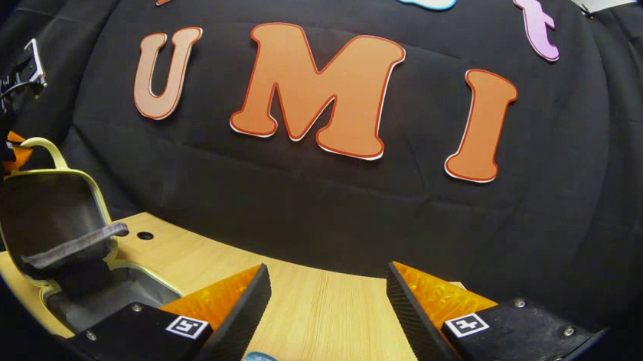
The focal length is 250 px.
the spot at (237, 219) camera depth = 62.1 centimeters.
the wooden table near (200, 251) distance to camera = 59.6 centimeters.
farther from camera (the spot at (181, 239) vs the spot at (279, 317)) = The spot at (181, 239).
